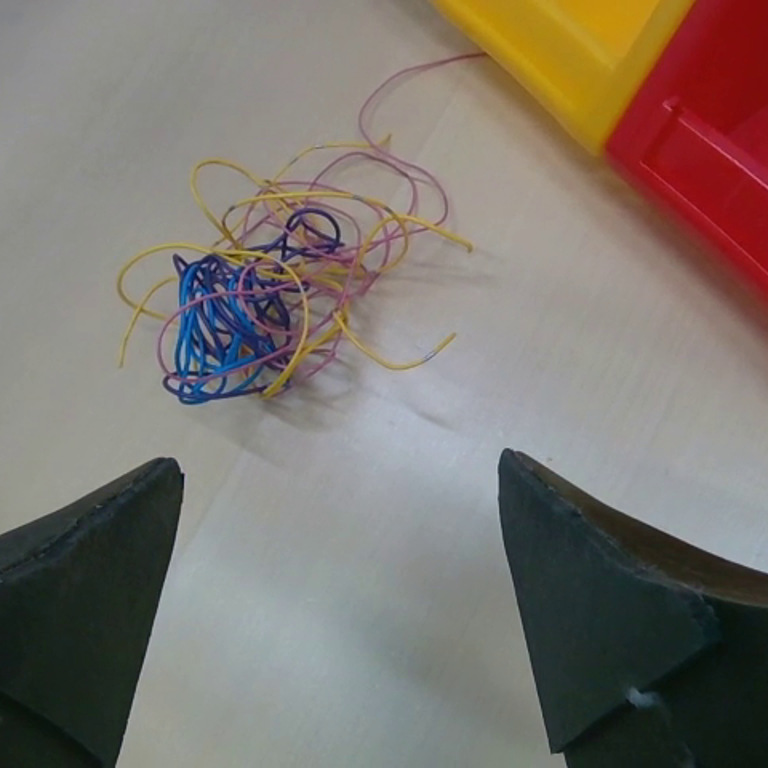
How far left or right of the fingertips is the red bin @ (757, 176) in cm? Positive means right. +12.2
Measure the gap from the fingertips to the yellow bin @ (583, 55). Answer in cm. 17.2
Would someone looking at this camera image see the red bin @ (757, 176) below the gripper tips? no
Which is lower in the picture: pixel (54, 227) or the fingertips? the fingertips
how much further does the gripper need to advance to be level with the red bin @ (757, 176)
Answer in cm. 8.3
